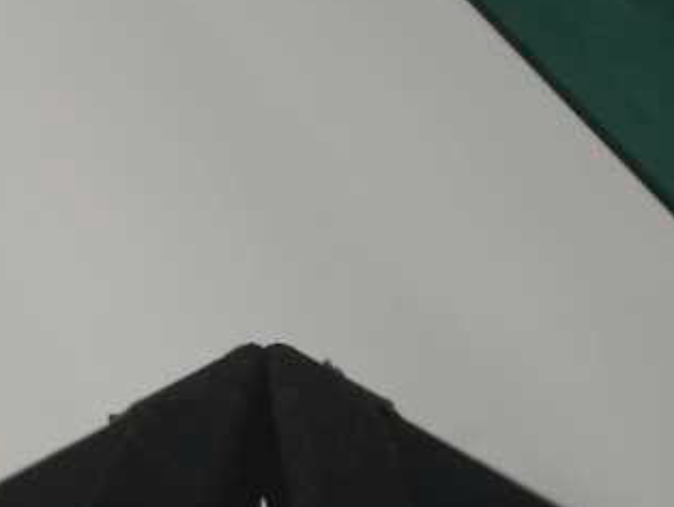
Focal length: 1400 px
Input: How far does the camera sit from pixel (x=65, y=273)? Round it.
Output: Somewhere near 14 in.
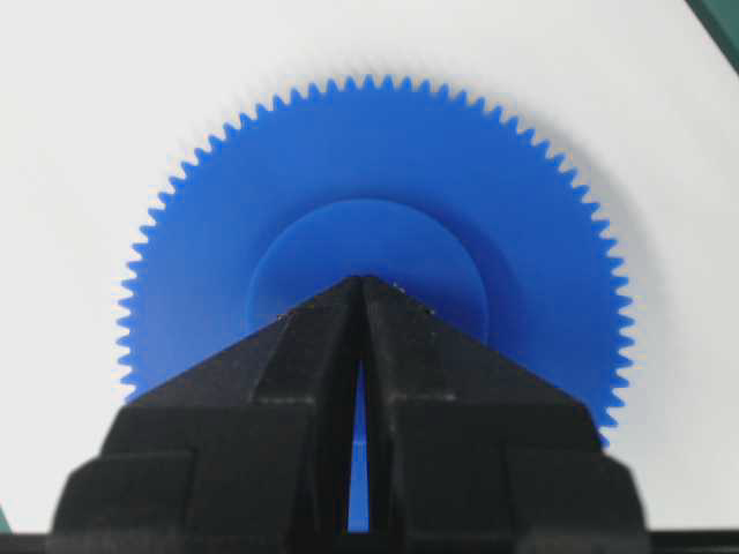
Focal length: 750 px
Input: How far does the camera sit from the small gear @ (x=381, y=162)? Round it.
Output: Somewhere near 7 in.
